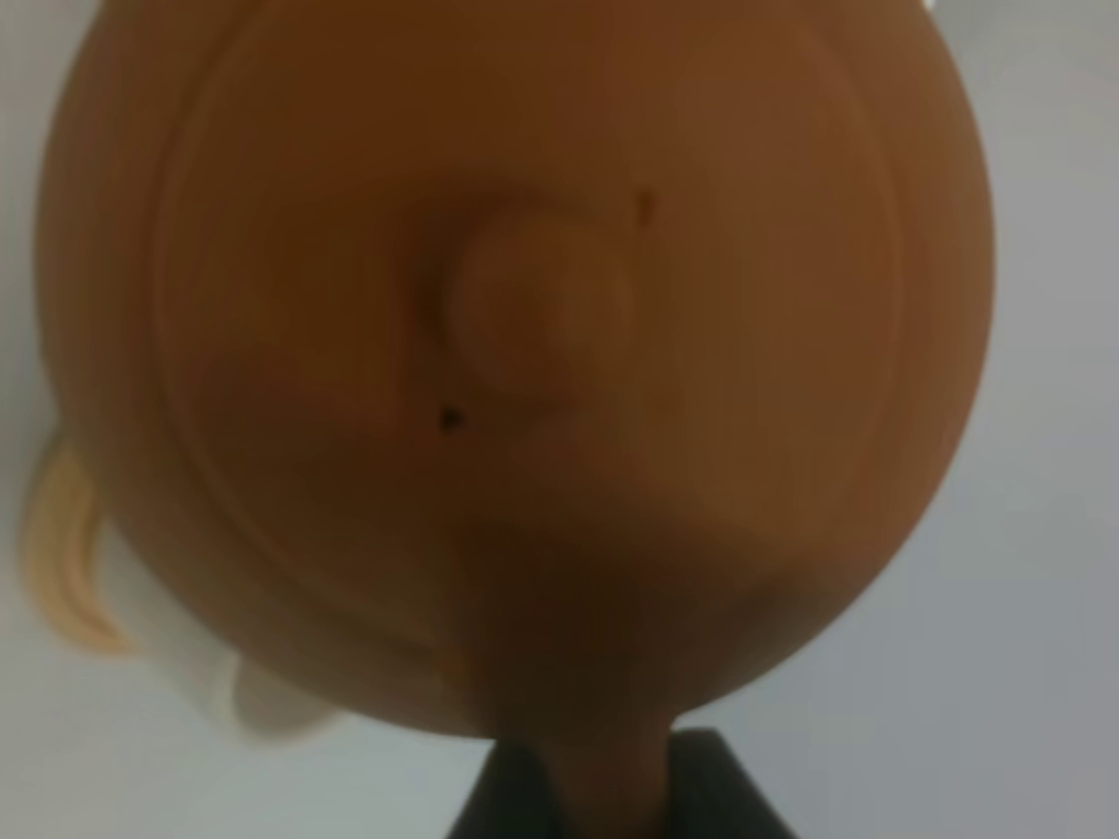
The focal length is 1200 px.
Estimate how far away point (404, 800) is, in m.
0.38
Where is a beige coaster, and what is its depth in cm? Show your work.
Pixel: (64, 518)
Endpoints: (21, 562), (93, 546)
Span in pixels = sqrt((93 - 21)^2 + (562 - 546)^2) = 74 px
Real span ≈ 1.2 cm
Distance = focal length * real span / span in pixels = 1200 * 1.2 / 74 = 19.5 cm
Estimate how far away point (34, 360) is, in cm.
17.9
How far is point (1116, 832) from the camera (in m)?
0.44
